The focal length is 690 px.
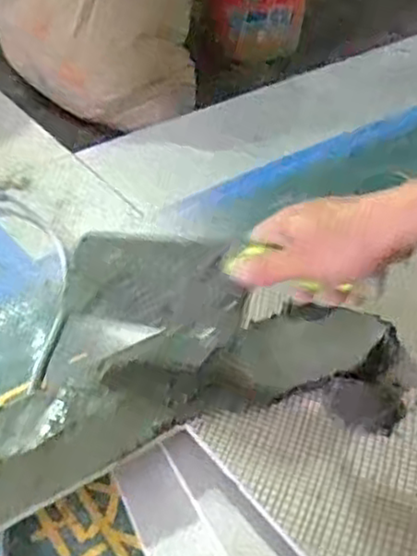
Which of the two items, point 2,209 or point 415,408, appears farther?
point 2,209

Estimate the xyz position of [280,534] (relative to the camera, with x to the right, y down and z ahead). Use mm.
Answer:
(55, 197, 530)

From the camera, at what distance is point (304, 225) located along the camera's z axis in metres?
0.494

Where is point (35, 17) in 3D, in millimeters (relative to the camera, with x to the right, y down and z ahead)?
(-279, -418, 1102)

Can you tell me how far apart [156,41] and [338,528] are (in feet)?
2.865

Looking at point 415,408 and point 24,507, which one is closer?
point 24,507

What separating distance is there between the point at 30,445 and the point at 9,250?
0.361 m

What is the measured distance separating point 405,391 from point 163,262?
24.8 centimetres

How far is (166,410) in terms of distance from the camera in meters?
0.605

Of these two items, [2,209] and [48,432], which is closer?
[48,432]

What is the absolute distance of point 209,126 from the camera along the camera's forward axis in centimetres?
118.1

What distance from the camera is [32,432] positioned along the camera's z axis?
0.582 meters

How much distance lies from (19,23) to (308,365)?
804mm

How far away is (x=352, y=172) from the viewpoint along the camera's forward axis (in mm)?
994

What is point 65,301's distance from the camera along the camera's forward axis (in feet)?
2.083

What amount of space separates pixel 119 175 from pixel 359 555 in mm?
640

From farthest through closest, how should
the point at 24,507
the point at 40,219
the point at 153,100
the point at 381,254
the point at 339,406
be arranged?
1. the point at 153,100
2. the point at 40,219
3. the point at 339,406
4. the point at 24,507
5. the point at 381,254

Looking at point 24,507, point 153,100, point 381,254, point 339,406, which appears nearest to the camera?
point 381,254

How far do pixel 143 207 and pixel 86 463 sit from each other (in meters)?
0.445

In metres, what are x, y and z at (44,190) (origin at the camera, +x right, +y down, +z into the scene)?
(-0.231, -0.123, 0.962)

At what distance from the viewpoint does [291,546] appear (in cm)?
52.3

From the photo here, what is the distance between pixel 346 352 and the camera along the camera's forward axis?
643mm

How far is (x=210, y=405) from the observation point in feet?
1.996
